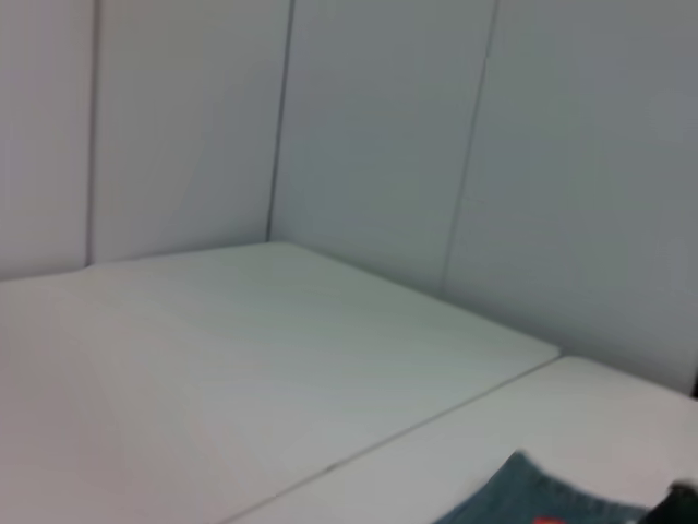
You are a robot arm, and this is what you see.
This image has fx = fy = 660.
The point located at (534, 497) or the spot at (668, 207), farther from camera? The spot at (668, 207).
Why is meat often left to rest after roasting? Resting helps the meat hold on to its juices when it is cut.
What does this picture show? It shows a white tabletop-like surface enclosed by pale panels, with part of a blue-grey, fabric-like item at the lower edge.
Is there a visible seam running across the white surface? Yes, a thin seam crosses the white surface.
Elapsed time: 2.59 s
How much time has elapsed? The elapsed time is 2.59 s.
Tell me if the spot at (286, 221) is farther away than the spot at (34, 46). Yes.
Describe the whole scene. A mostly bare white surface sits in a corner, with pale grey panels rising behind it. A thin seam runs across the surface, and dark lines separate the panels. At the bottom right, part of a blue-grey item that looks like fabric is in view, with a bit of red and something black beside it.
